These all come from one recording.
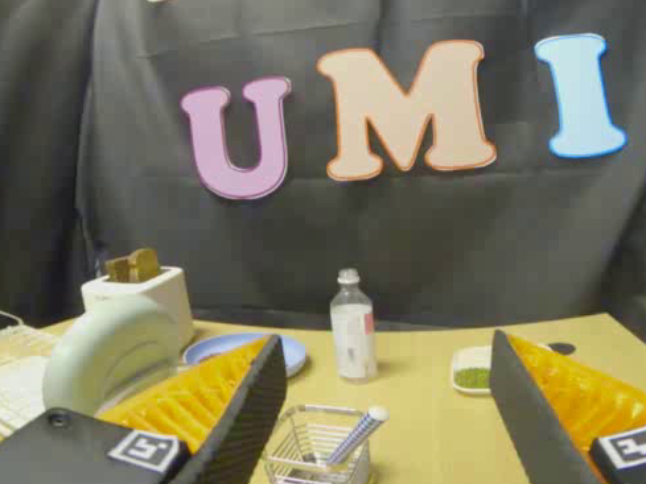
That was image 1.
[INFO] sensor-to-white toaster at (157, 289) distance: 69.8cm
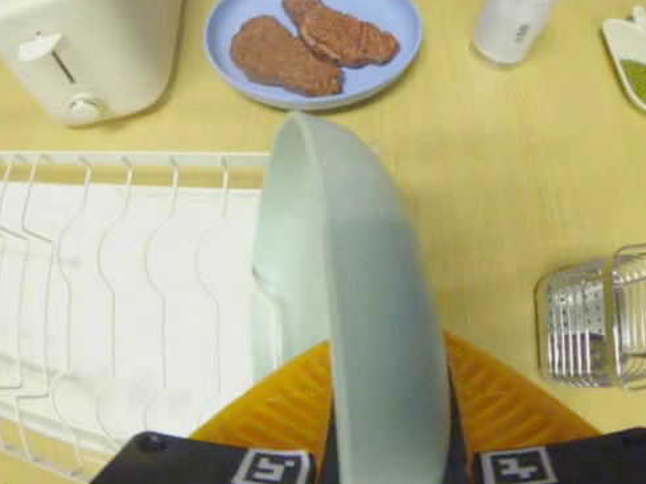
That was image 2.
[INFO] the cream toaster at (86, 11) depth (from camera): 21.7cm
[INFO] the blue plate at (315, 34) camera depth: 34.5cm
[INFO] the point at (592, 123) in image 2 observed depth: 33.7cm
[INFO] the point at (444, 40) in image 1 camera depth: 78.6cm
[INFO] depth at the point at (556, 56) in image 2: 35.8cm
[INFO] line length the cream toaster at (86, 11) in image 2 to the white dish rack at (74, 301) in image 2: 23.4cm
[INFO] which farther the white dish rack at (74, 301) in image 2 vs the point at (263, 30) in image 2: the point at (263, 30) in image 2
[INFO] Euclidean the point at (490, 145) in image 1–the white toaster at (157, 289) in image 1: 69.8cm
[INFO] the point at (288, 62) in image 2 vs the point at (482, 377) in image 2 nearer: the point at (482, 377) in image 2
